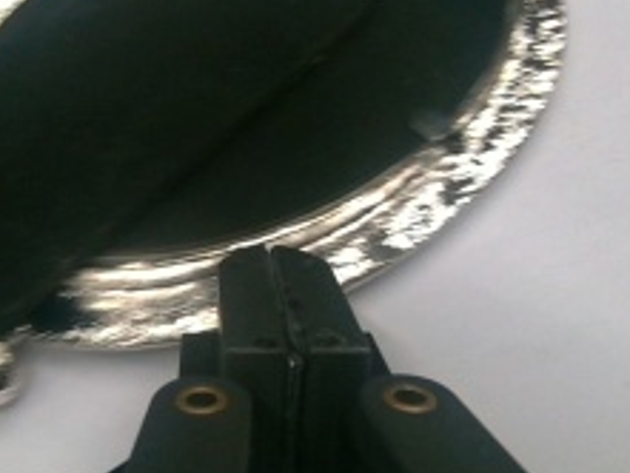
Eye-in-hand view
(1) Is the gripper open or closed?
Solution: The gripper is closed, with its two black fingers together.
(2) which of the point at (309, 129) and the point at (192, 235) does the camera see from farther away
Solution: The point at (309, 129).
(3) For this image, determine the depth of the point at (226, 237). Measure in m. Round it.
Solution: 0.10 metres.
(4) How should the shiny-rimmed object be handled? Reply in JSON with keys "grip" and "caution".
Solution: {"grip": "hold it gently by the rim", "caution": "avoid scratching the shiny surface"}
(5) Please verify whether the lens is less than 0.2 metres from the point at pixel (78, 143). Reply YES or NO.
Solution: YES.
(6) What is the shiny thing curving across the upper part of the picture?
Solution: It is the textured, silvery metal rim of a round or oval object, possibly a tray or plate.
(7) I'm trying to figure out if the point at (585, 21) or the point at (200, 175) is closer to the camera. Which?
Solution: The point at (200, 175).
